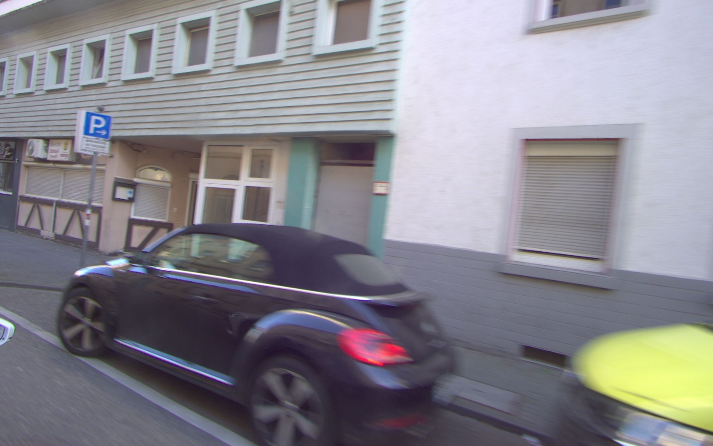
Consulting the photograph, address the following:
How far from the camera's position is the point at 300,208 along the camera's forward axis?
6.70 m

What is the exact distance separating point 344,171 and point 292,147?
1097 mm

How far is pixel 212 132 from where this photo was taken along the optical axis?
753 cm

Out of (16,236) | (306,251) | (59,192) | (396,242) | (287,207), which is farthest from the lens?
(16,236)

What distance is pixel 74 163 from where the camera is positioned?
10397 millimetres

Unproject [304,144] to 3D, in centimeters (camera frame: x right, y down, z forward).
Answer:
(-99, -157, 672)

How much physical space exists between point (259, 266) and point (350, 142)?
4.15 metres

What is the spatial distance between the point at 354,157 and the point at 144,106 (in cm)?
509

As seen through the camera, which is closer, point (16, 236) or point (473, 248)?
point (473, 248)

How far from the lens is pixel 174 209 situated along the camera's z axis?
10182mm

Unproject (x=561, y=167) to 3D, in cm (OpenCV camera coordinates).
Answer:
(273, -84, 492)

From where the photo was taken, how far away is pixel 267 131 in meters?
6.84

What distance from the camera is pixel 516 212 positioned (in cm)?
507

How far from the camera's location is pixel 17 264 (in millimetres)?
7411

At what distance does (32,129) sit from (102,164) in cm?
340

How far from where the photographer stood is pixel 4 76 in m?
11.8

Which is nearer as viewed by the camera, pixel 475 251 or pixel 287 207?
pixel 475 251

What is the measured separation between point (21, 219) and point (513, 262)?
14536 mm

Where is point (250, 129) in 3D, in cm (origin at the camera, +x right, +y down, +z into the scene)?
(-207, -193, 707)

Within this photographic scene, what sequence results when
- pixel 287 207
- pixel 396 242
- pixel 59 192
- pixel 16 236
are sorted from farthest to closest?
pixel 16 236, pixel 59 192, pixel 287 207, pixel 396 242

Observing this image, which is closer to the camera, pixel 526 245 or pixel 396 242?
pixel 526 245

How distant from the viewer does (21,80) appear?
1157cm

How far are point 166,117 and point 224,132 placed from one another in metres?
1.95
